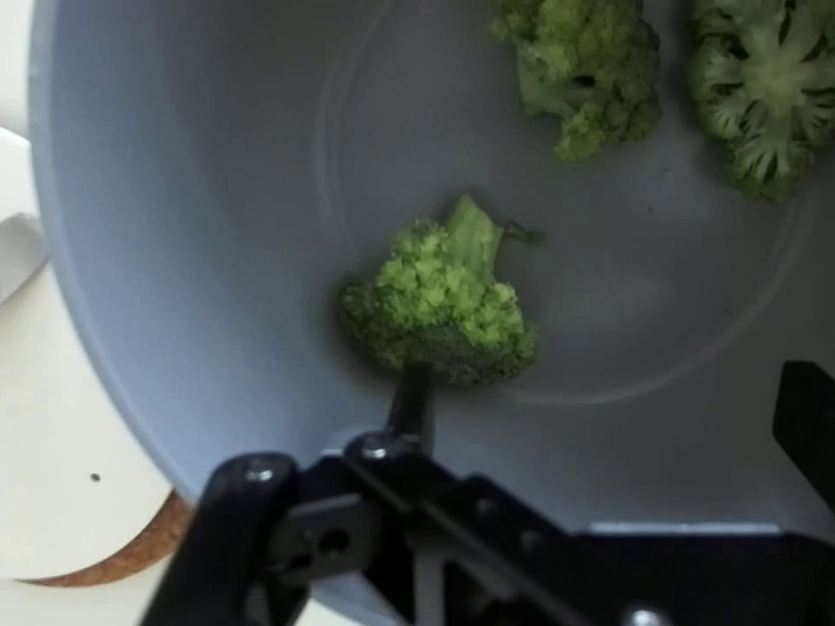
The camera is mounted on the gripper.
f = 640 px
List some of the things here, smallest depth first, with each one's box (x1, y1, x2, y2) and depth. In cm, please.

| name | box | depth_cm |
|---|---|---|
| green broccoli floret | [492, 0, 661, 162] | 17.4 |
| green broccoli floret | [338, 196, 538, 386] | 17.9 |
| brown cork trivet | [25, 494, 191, 587] | 28.5 |

